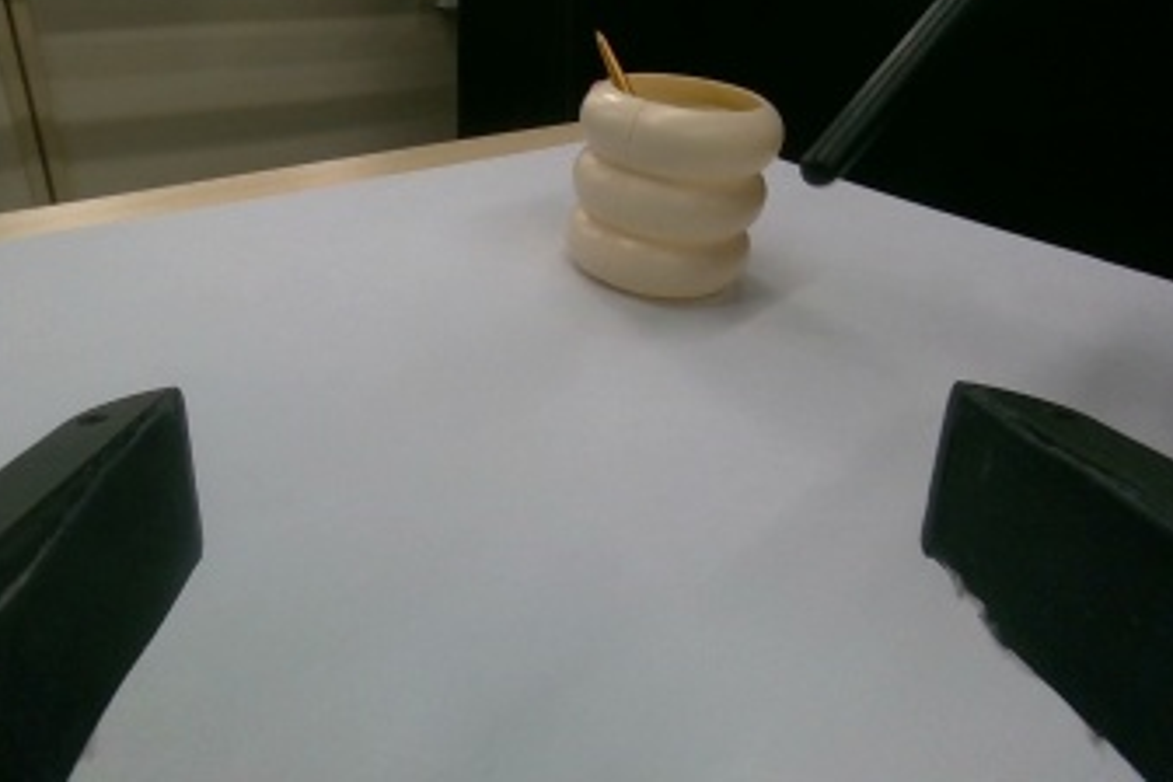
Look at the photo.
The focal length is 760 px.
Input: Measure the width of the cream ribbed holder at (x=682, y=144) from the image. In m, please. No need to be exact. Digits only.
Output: 0.10
